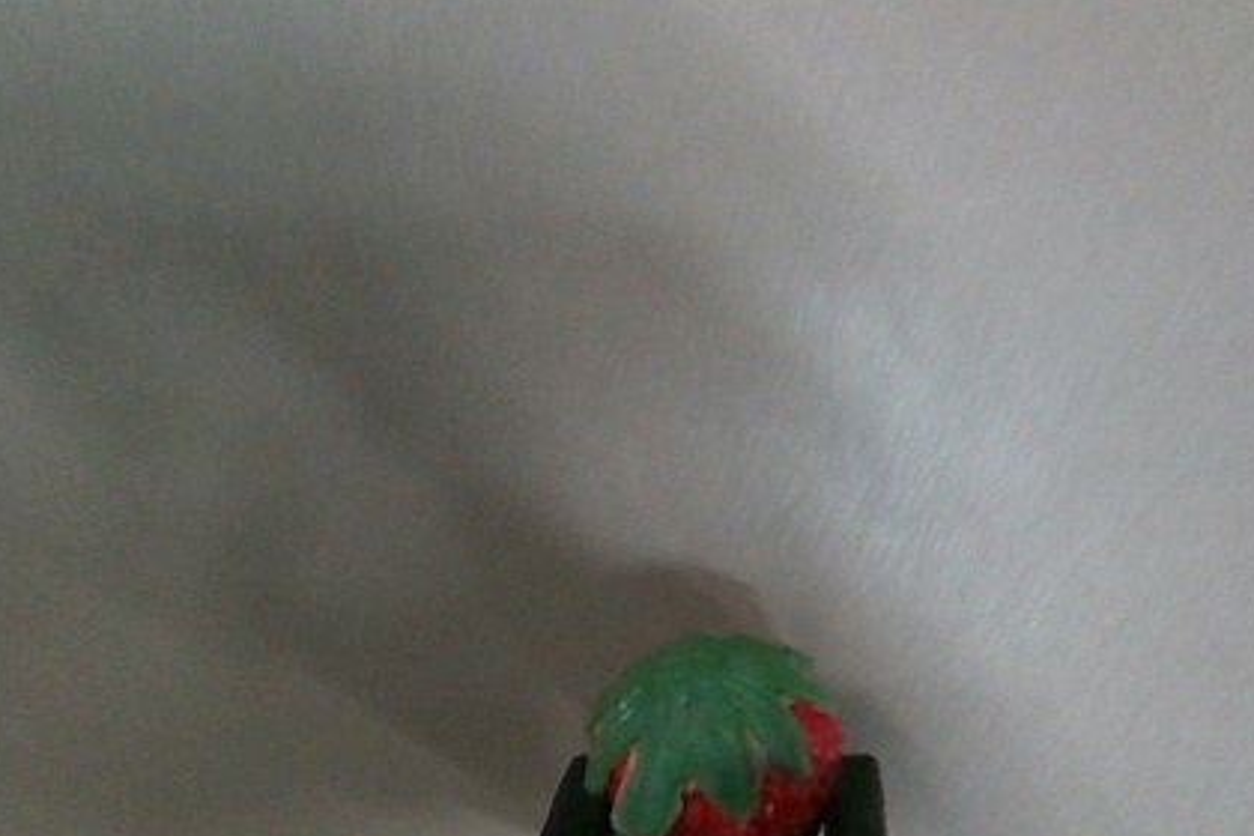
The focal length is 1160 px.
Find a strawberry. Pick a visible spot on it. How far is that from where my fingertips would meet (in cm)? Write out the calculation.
Where the fingertips would meet: pixel (725, 831), depth ~ 16.4 cm
Strawberry: pixel (718, 735), depth ~ 14.2 cm
Ahead = object depth - fingertip depth = 14.2 - 16.4 = -2.2 cm
Right of the fingertips ~ 0.1 cm
Down from the fingertips ~ -2.0 cm
Total distance = sqrt(ahead**2 + right**2 + down**2) = sqrt((-2.2)**2 + 0.1**2 + (-2.0)**2) = 3.0 cm
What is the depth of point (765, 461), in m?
0.161
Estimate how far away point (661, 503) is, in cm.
16.0
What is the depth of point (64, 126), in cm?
14.6
